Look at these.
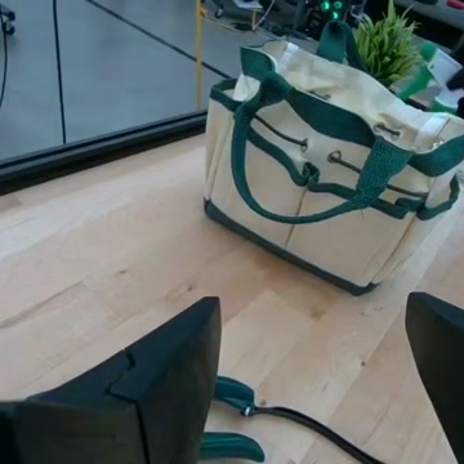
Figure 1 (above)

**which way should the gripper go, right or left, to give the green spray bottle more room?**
left

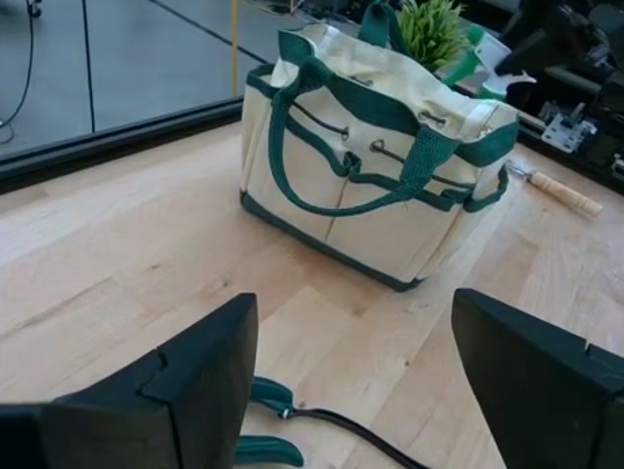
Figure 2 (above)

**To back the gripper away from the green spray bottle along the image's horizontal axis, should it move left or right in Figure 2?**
left

